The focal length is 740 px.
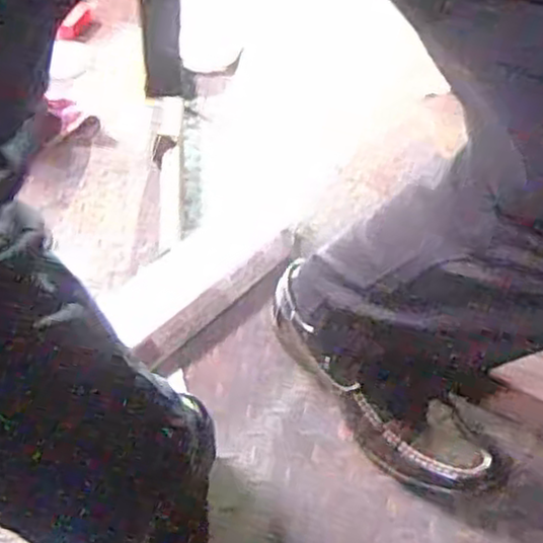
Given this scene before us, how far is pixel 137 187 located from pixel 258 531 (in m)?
0.606

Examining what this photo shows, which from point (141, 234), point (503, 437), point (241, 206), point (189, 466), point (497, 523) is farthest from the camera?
point (241, 206)

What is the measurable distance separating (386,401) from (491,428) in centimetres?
12.3

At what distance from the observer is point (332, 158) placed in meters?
1.340

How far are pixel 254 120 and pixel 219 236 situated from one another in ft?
0.716

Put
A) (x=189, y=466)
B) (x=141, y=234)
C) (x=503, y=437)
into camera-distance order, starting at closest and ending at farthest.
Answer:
(x=189, y=466) < (x=503, y=437) < (x=141, y=234)

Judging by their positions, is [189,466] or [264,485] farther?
[264,485]

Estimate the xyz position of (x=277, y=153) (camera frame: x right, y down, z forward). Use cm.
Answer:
(0.7, -20.2, 133.0)

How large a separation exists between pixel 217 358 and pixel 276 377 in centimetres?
7.5

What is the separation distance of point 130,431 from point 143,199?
572mm

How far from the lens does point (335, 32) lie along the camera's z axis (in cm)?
136.7

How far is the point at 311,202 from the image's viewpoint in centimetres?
131.9

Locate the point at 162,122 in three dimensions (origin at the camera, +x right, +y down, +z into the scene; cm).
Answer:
(-17.7, -23.9, 122.2)

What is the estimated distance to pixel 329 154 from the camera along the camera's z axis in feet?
4.412

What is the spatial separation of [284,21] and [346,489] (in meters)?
0.905

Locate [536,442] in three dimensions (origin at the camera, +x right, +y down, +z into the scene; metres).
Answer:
(0.260, 0.170, 0.757)

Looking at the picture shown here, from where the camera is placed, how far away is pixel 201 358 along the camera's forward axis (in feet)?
2.779

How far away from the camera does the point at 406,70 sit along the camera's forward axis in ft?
4.489

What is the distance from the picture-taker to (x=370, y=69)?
136.4cm

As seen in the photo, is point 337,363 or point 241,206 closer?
point 337,363

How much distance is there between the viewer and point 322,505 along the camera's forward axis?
695 mm

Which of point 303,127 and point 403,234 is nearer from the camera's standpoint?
point 403,234

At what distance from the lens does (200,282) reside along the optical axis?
4.065 feet
